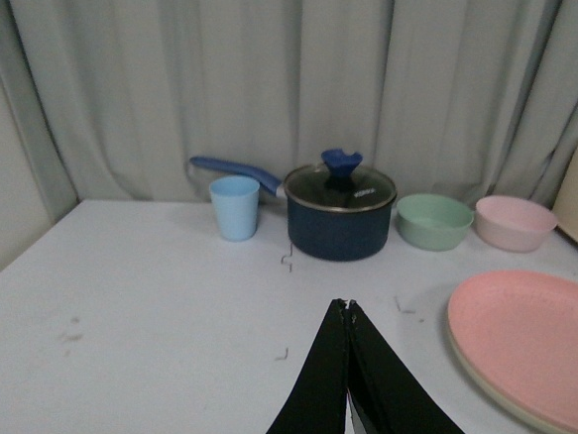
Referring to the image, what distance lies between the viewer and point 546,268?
1.859 ft

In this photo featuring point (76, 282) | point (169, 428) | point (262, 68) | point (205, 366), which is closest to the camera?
point (169, 428)

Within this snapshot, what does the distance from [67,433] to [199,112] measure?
457mm

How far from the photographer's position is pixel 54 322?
0.476 metres

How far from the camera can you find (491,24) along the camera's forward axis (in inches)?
21.28

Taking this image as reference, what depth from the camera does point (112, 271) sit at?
0.562 metres

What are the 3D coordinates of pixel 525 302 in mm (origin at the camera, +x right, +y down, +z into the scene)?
(293, 106, 477)

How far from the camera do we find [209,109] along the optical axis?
0.620 m

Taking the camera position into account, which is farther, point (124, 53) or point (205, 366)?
point (124, 53)

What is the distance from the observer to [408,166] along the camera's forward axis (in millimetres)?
657

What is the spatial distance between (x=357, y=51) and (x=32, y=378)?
56.0cm

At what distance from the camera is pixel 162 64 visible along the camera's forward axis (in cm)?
58.1

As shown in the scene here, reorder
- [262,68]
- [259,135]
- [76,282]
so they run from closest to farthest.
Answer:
[76,282] < [262,68] < [259,135]

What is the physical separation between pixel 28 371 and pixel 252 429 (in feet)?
0.812

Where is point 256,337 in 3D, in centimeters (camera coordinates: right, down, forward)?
(-3.7, 13.7, 45.1)

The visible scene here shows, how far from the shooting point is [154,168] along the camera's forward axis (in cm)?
68.8

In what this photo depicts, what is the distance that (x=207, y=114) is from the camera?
2.052 ft

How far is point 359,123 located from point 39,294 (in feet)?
1.682

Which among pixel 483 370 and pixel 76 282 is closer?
pixel 483 370

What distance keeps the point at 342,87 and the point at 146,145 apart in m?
0.331

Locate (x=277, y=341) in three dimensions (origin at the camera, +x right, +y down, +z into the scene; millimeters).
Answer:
(-13, 140, 446)

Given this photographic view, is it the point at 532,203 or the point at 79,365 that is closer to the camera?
the point at 79,365

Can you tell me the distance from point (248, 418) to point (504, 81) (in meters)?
0.565
